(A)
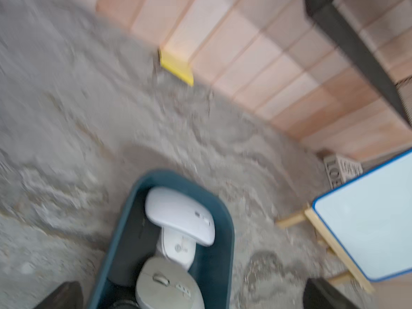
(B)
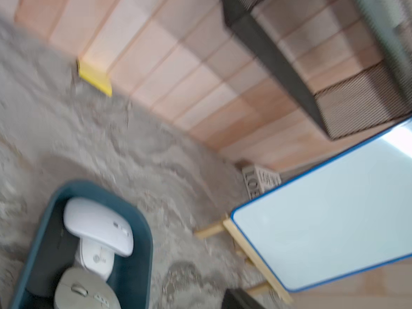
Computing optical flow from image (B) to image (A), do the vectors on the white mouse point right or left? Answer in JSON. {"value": "right"}
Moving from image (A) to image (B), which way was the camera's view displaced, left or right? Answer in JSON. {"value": "right"}
